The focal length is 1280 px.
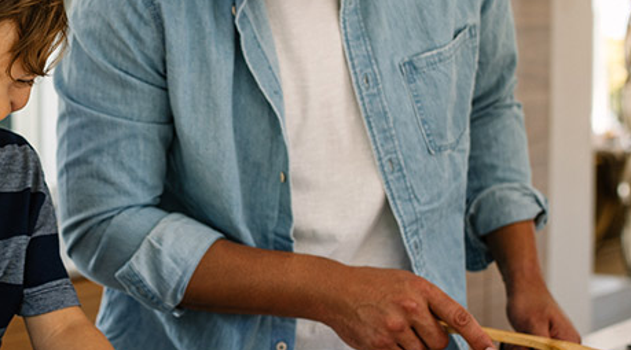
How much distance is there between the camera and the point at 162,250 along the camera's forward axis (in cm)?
154

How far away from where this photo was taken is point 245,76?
1.65m

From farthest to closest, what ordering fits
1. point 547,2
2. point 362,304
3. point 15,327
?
point 547,2 → point 15,327 → point 362,304

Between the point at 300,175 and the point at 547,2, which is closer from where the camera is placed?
the point at 300,175

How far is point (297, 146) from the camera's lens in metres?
1.68

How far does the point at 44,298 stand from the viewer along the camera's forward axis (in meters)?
1.43

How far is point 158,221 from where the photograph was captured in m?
1.56

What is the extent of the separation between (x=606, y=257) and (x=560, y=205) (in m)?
4.47

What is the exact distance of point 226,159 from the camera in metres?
1.63

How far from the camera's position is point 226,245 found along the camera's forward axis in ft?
5.09

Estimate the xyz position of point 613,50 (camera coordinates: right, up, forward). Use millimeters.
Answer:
(2638, 1117, 11811)

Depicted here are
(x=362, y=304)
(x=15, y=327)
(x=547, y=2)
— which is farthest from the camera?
(x=547, y=2)

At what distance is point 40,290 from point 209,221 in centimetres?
30

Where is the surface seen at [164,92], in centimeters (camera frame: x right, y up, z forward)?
(-19, 11, 163)

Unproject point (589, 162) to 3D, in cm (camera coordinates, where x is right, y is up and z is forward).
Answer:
(105, 5, 509)

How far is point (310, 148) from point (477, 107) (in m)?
0.36

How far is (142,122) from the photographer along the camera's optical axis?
1607 millimetres

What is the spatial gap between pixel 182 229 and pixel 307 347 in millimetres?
269

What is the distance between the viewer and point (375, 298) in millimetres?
1459

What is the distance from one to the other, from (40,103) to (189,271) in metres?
2.77

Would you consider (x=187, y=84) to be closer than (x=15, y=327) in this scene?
Yes

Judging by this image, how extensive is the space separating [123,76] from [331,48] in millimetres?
286

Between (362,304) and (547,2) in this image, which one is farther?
(547,2)
